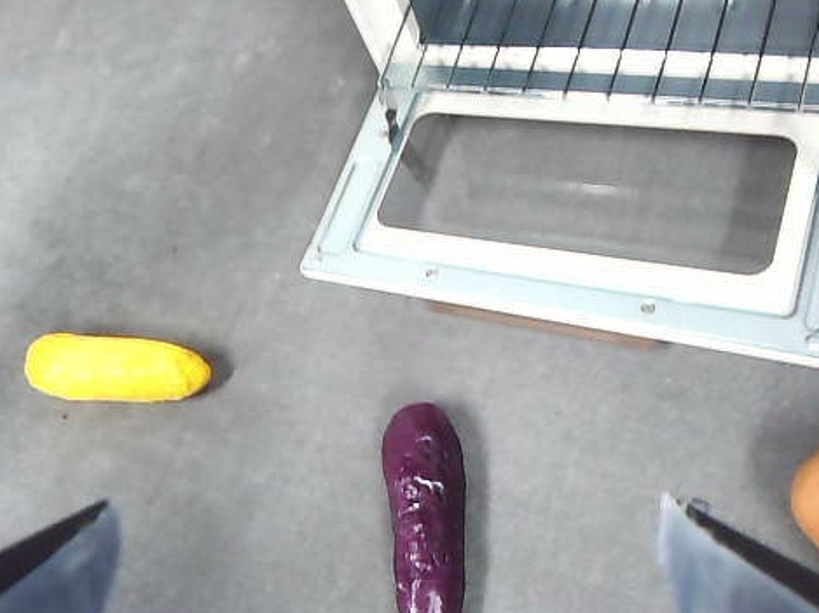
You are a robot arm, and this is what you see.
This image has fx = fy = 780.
Input: Lateral offset direction of the oven at x=619, y=142 relative to the TCP: left or right?
Output: I'd say right.
Input: Under 200 mm from my fingertips to the eggplant at x=425, y=470? (yes/no)
Output: No
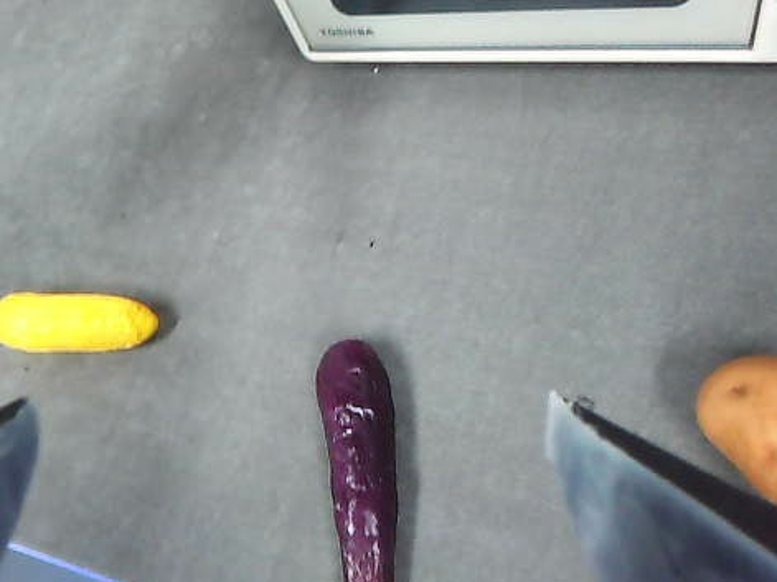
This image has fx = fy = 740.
Input: Lateral offset direction of the brown rounded potato at x=758, y=403 relative to the TCP: left or right?
Output: I'd say right.
Input: Under 100 mm from my fingertips to the eggplant at x=353, y=398? (yes/no)
Output: No
